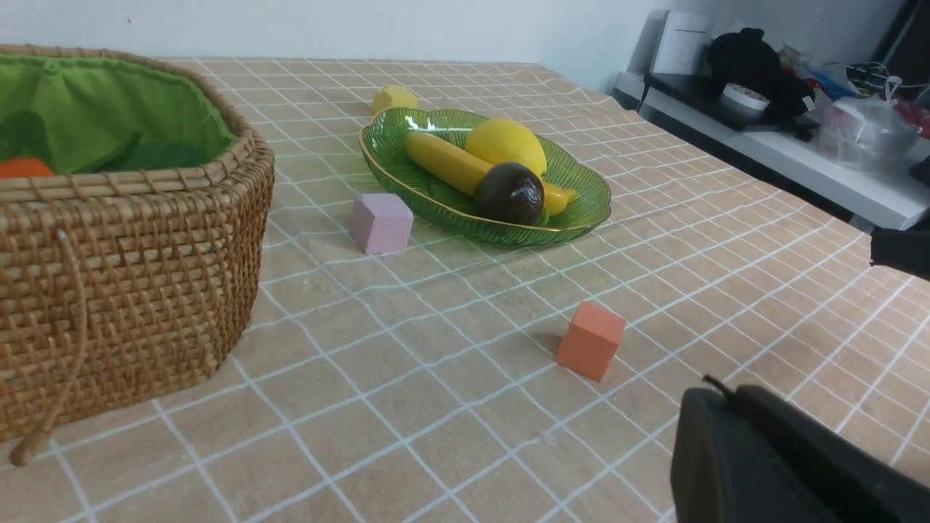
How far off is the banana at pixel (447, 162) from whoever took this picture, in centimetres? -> roughly 63.9 centimetres
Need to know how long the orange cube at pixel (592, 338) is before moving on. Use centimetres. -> roughly 4.9 centimetres
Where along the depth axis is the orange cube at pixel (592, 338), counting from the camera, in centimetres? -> roughly 45.0 centimetres
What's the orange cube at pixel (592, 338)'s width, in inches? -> roughly 1.4 inches
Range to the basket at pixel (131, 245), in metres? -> roughly 0.285 metres
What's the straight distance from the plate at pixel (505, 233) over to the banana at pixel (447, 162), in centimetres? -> roughly 11.9 centimetres
